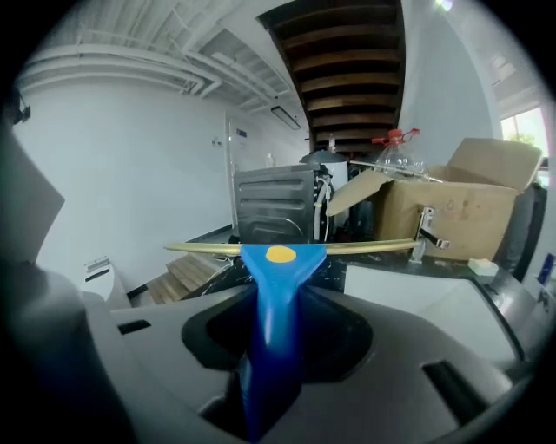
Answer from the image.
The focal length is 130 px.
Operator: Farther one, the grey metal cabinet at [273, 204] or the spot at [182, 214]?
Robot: spot at [182, 214]
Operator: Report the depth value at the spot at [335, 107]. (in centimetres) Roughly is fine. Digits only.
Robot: 134
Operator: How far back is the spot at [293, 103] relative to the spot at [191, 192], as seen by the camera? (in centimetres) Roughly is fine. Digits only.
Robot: 64
